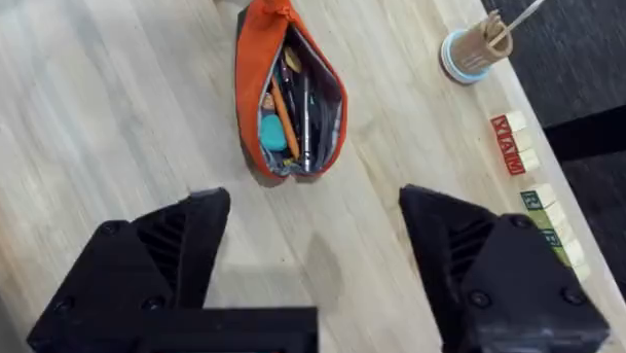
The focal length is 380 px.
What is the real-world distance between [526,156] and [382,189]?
0.225 m

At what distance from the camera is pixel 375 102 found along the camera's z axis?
51.6 centimetres

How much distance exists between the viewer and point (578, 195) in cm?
175.5

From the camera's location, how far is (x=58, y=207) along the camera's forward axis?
1.277 ft

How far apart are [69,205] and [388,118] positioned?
0.396 metres

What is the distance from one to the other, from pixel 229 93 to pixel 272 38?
3.99 inches

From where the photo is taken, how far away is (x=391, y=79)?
52.9cm

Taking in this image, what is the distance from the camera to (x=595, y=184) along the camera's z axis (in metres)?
1.795

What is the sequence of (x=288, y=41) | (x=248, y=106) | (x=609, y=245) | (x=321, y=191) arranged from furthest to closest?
(x=609, y=245) → (x=321, y=191) → (x=288, y=41) → (x=248, y=106)

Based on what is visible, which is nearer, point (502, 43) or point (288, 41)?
point (288, 41)

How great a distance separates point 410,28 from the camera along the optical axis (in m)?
0.551

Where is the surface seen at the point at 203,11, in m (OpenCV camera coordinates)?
(-0.136, -0.204, 0.461)

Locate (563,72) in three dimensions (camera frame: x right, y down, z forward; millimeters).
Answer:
(1235, -512, 1843)

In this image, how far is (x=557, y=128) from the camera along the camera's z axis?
57.03 inches

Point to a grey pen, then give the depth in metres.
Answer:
[305,112], 0.435 metres

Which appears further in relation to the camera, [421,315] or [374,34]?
[374,34]

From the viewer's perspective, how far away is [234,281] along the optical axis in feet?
1.415

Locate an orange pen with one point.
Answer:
(279,97)

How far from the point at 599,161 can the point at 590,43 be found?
0.624 meters
